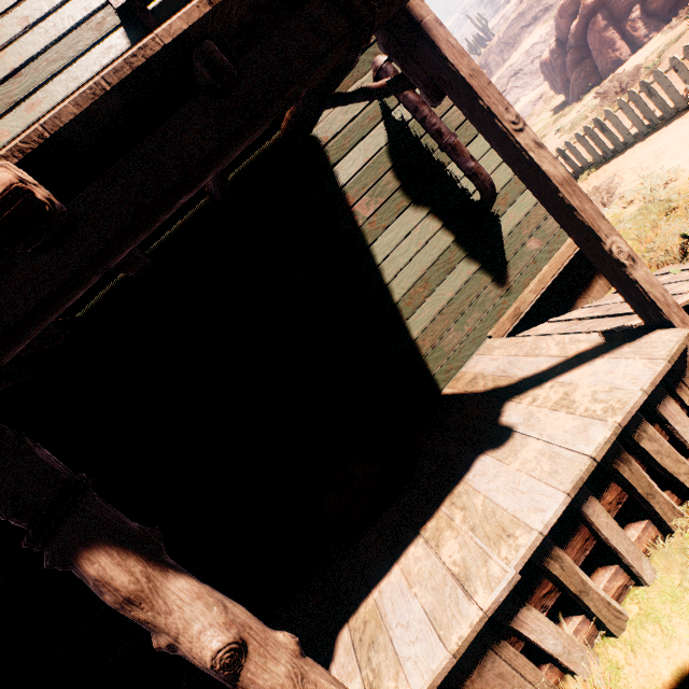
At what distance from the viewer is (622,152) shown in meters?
8.20

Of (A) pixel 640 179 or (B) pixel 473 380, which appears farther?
(A) pixel 640 179

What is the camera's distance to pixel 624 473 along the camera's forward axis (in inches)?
79.5

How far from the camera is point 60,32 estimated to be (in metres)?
3.19

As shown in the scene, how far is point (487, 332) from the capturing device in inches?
157

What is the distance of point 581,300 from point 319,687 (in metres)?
4.69

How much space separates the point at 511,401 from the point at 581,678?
1.66 metres

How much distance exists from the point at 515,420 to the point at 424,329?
4.92 feet

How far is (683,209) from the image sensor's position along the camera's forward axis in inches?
180

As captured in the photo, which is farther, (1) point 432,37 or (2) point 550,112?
(2) point 550,112

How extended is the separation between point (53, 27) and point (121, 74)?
3.39 metres

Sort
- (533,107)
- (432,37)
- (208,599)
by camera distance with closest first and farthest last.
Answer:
1. (208,599)
2. (432,37)
3. (533,107)

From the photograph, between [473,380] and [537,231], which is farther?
[537,231]

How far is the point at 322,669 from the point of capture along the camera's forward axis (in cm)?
192

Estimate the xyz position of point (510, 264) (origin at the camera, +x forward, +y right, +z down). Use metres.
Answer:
(4.07, 1.96, -0.95)

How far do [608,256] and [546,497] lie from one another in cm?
150

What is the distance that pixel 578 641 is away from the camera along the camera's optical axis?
6.49 feet

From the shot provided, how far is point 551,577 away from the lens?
195 centimetres

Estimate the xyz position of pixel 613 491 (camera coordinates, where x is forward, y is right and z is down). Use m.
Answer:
(2.05, 1.60, 0.88)

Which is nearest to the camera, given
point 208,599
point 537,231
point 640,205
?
point 208,599

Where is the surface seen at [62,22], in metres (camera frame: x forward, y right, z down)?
(3.20, -2.61, -2.99)

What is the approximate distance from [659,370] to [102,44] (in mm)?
5251

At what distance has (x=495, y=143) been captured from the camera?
6.82 ft
